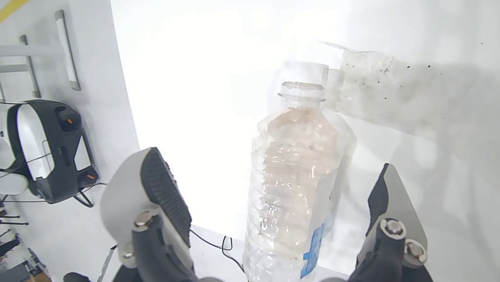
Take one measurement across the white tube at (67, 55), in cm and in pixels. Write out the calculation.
Physical span: about 47.4 cm
Opposite edges: (58, 10), (75, 89)
Span in the image = sqrt((75 - 58)^2 + (89 - 10)^2) = 81 px
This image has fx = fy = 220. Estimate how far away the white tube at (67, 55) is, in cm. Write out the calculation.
Depth = focal length * physical span / span in the image = 220 * 47.4 / 81 = 128.7 cm
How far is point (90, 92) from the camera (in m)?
1.288
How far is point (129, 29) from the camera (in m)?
0.226
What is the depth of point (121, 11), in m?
0.222
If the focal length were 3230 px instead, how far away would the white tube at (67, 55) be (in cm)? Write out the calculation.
Depth = focal length * physical span / span in the image = 3230 * 47.4 / 81 = 1890.1 cm
